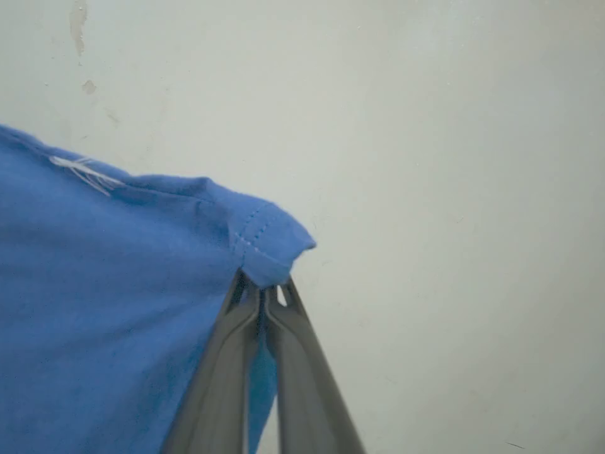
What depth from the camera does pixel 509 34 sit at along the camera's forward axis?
38.5 centimetres

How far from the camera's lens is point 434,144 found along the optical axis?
1.276 ft

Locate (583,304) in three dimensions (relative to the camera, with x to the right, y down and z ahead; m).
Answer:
(0.346, 0.097, 0.404)

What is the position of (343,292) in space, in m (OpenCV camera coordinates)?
(0.052, 0.084, 0.405)

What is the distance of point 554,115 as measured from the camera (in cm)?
38.8

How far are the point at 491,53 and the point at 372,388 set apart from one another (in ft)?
1.418

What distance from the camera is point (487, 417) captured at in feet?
1.382

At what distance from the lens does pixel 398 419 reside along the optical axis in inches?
16.65

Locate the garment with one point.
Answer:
(21, 303)

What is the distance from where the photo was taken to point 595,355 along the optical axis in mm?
411

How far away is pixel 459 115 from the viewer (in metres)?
0.388

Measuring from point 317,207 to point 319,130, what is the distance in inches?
3.64

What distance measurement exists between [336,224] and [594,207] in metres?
0.301

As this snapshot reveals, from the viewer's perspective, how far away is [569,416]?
1.379 ft

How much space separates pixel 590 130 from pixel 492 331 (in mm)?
260
